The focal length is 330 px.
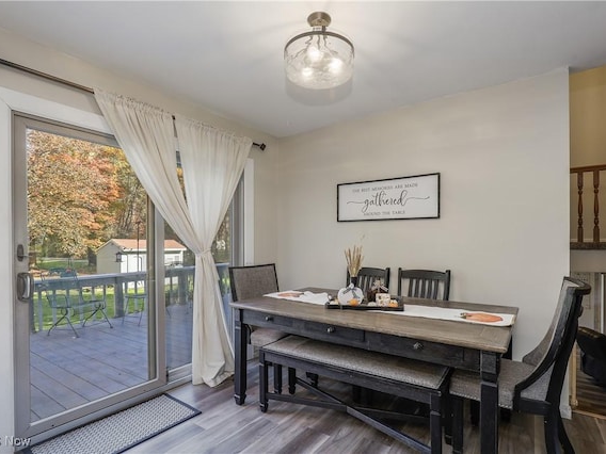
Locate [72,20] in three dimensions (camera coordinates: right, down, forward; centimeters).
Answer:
(-129, -116, 189)

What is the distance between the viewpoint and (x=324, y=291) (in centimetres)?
308

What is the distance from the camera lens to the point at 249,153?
352 centimetres

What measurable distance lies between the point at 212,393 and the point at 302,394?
2.41 feet

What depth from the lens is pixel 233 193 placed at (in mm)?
3237

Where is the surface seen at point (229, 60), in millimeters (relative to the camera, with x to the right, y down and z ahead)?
(-495, -1138, 2266)

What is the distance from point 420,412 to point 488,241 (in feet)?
4.58

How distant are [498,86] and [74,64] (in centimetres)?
310

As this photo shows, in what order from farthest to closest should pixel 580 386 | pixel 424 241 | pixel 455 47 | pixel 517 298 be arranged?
pixel 580 386, pixel 424 241, pixel 517 298, pixel 455 47

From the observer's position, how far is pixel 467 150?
8.86ft

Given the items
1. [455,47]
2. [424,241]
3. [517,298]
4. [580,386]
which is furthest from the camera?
[580,386]

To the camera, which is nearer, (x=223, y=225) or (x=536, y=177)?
(x=536, y=177)

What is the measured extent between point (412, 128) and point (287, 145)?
1.49 m

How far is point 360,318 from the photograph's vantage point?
2.03m

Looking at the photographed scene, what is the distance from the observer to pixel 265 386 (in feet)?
7.85

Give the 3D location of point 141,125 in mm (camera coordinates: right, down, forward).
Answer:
(-1227, -775, 2552)

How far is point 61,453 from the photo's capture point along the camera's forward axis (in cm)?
198

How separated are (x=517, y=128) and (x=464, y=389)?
6.39 ft

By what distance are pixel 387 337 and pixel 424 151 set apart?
1.79 m

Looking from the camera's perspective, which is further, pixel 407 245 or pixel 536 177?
pixel 407 245

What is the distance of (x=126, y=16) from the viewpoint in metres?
1.84

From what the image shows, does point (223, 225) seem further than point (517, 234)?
Yes

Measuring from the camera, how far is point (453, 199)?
2763mm
